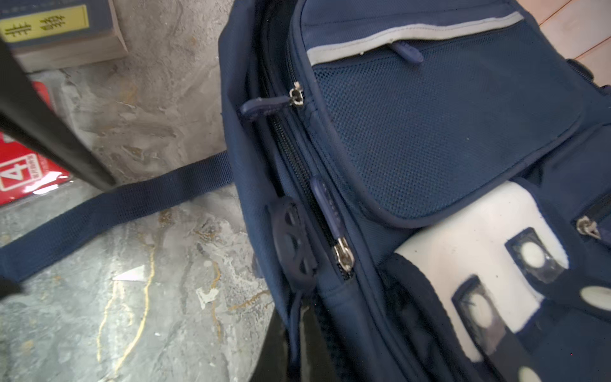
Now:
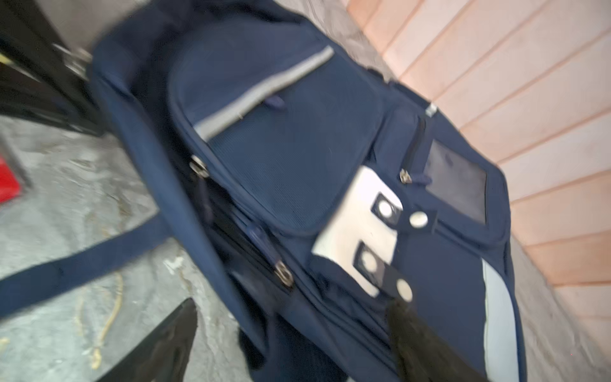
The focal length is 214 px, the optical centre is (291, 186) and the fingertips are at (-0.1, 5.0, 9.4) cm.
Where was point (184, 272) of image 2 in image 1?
[216, 310]
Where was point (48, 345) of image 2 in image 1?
[66, 361]
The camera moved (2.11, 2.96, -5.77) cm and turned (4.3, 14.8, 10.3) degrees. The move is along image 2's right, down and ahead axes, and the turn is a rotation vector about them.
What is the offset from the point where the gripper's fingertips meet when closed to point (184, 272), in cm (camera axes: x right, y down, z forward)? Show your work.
Match in image 1: (216, 310)
Lens distortion: small
Without the rotation = (216, 310) rotated by (-4.3, -14.8, -10.3) degrees = (171, 370)
Disparity in y = 370 - 272 = 98 px
Pixels from centre = 370 - 186 = 184 px
Depth = (focal length × move down - pixels from centre × move ahead) / disparity = (214 × 2.96 - 184 × (-5.77)) / 98 = (633.44 - (-1061.68)) / 98 = 1695.12 / 98 = 17.3 cm
Right of the camera ≈ -8.7 cm
Down from the camera ≈ 6.4 cm
From the fingertips = (right, down, depth) - fingertips = (-8.7, 6.4, 17.3) - (-0.1, 5.0, 9.4) = (-8.6, 1.4, 7.9) cm
Is that point where the fingertips would close? no
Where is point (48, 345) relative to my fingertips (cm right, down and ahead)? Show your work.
Match in image 1: (66, 361)
Lens distortion: small
Without the rotation = (66, 361) rotated by (-4.3, -14.8, -10.3) degrees = (-70, 541)
Disparity in y = 541 - 345 = 196 px
Pixels from centre = 541 - 186 = 355 px
Depth = (focal length × move down - pixels from centre × move ahead) / disparity = (214 × 2.96 - 355 × (-5.77)) / 196 = (633.44 - (-2048.35)) / 196 = 2681.79 / 196 = 13.7 cm
Right of the camera ≈ -15.6 cm
Down from the camera ≈ 9.6 cm
From the fingertips = (right, down, depth) - fingertips = (-15.6, 9.6, 13.7) - (-0.1, 5.0, 9.4) = (-15.5, 4.6, 4.3) cm
Is that point where the fingertips would close? no
